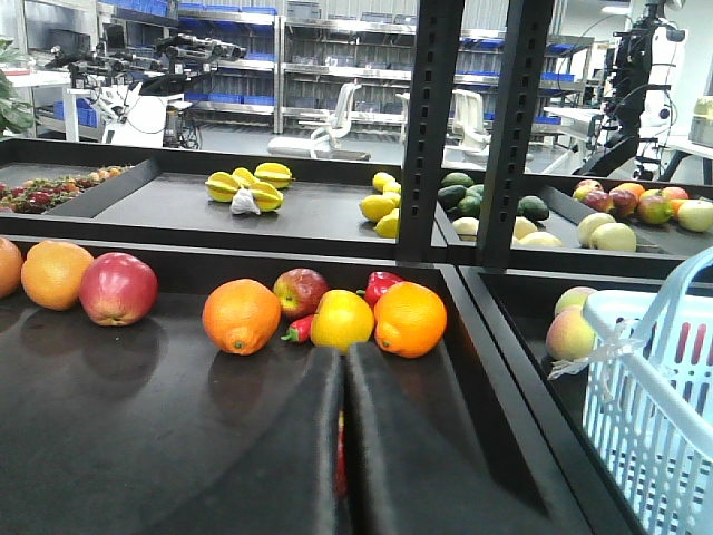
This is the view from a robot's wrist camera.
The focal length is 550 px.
- Give the depth of the yellow fruit located at (342, 318) relative to the camera.
A. 66.7 centimeters
B. 32.6 centimeters
C. 136.7 centimeters
D. 15.9 centimeters
- A.
- Not the pixel distance, the real one: how far is the yellow fruit located at (342, 318) from the red pepper located at (383, 284)?
A. 7.2 centimeters
B. 12.1 centimeters
- B.
- Where along the depth axis is the surface at (243, 337), counting from the camera?
A. 45.1 centimeters
B. 31.0 centimeters
C. 65.7 centimeters
D. 95.7 centimeters
- C.
- distance camera the red pepper located at (383, 284)
A. 76.9 centimeters
B. 140.6 centimeters
C. 42.0 centimeters
D. 257.0 centimeters
- A.
- Depth to the surface at (68, 412), please.
A. 108.9 centimeters
B. 56.2 centimeters
C. 408.4 centimeters
D. 210.9 centimeters
- B.
